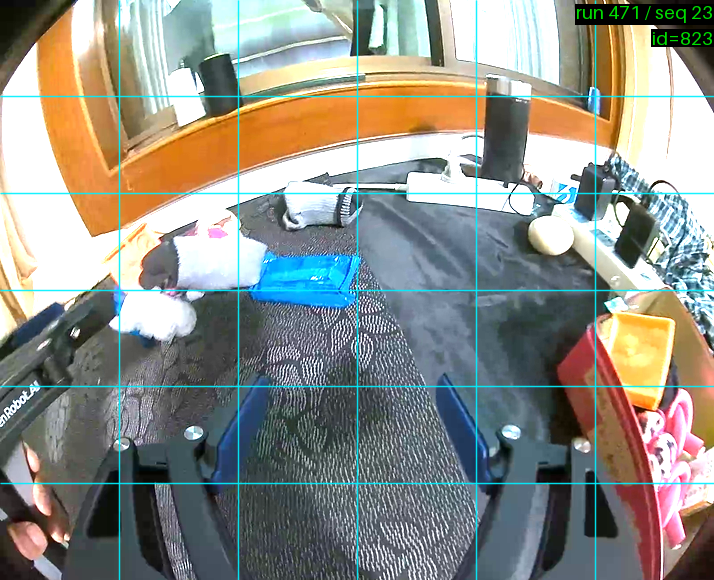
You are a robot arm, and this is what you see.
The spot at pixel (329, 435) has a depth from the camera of 0.16 m.
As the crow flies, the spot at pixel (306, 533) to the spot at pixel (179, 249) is 0.23 m.
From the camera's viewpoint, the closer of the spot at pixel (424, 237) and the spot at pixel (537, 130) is the spot at pixel (424, 237).
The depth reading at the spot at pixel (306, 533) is 0.12 m.
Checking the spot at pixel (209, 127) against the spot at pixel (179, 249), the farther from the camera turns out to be the spot at pixel (209, 127).
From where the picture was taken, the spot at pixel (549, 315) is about 0.20 m away.
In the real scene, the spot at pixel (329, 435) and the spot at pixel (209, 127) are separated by 0.45 m, point to point.
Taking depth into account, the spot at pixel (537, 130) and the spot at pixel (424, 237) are 0.58 m apart.
